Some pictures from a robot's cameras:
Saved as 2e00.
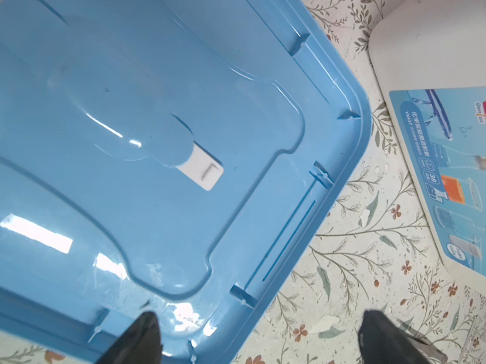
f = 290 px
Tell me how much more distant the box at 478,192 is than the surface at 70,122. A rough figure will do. Approx. 4 cm.
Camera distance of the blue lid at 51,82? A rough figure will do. Approx. 16 cm.
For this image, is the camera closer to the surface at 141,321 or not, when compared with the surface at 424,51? Yep.
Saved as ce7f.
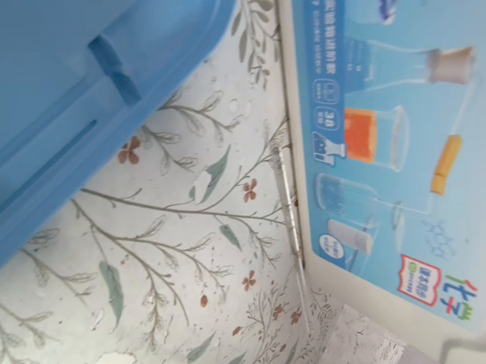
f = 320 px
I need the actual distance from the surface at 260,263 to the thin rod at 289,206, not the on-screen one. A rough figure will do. Approx. 4 cm.
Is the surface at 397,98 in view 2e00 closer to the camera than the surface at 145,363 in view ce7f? Nope.
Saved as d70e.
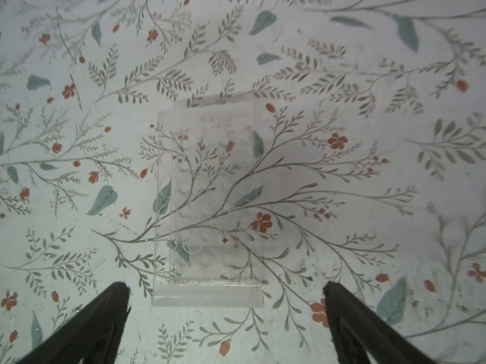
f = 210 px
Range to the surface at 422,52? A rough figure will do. Approx. 19 cm.
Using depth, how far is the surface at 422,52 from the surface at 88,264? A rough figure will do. Approx. 34 cm.
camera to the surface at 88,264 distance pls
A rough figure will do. Approx. 18 cm.
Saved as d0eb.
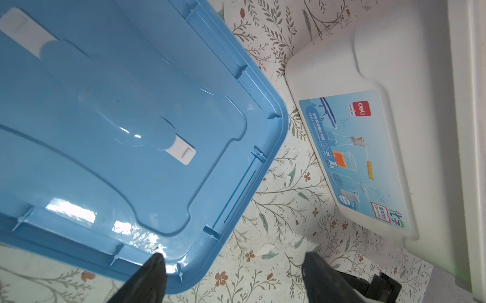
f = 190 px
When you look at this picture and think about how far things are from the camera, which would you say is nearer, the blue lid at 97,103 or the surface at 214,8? The blue lid at 97,103.
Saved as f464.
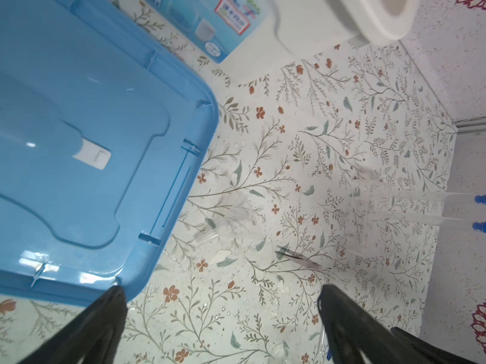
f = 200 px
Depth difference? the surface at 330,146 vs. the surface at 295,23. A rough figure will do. Approx. 23 cm.
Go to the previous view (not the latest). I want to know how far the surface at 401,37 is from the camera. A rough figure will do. Approx. 14 cm.
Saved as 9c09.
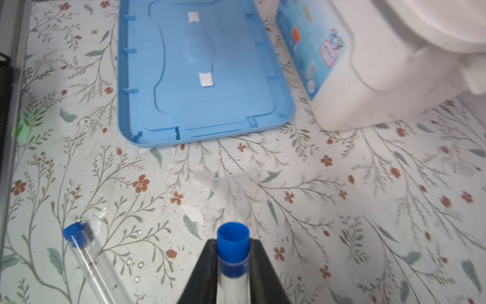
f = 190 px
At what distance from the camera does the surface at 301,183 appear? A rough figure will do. Approx. 26 cm.
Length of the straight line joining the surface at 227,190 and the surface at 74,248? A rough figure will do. Approx. 17 cm.
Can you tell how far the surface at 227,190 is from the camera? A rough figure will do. Approx. 24 cm.
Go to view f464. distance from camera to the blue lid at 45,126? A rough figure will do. Approx. 16 cm.
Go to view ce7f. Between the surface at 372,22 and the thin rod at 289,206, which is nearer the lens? The surface at 372,22.
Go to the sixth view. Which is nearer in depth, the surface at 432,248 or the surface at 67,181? The surface at 67,181.
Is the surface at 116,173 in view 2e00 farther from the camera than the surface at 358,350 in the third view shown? Yep.
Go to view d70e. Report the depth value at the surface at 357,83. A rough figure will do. Approx. 19 cm.
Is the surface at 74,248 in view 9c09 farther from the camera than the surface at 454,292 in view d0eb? Nope.
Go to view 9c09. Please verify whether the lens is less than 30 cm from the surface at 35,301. Yep.
